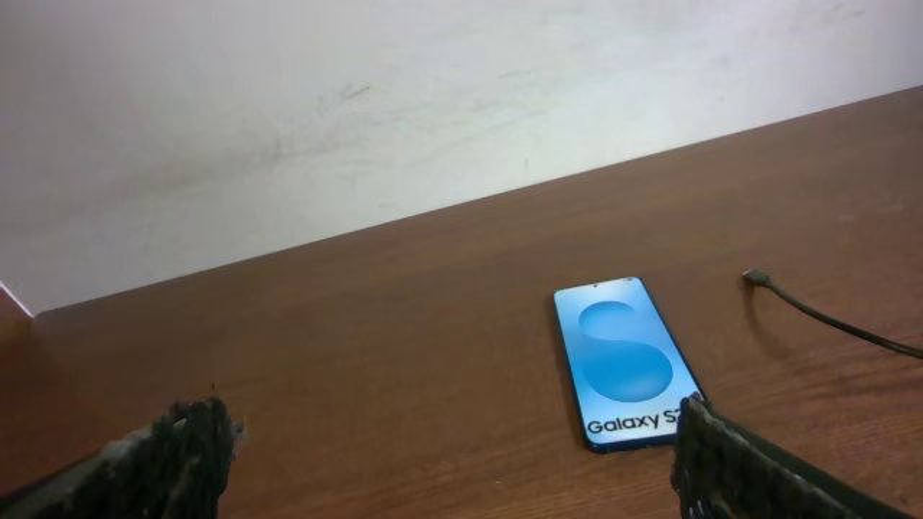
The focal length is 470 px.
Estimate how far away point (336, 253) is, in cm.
58.8
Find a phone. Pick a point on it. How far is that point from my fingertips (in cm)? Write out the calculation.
Where the fingertips would meet: pixel (457, 426), depth ≈ 9.5 cm
Phone: pixel (632, 376), depth ≈ 30.6 cm
Forward = object depth − fingertip depth = 30.6 − 9.5 = 21.1 cm
Right of the fingertips ≈ 11.2 cm
Down from the fingertips ≈ 4.3 cm
Distance = √(forward² + right² + down²) = √(21.1² + 11.2² + 4.3²) = 24.3 cm
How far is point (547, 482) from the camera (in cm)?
26.5
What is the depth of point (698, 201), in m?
0.495
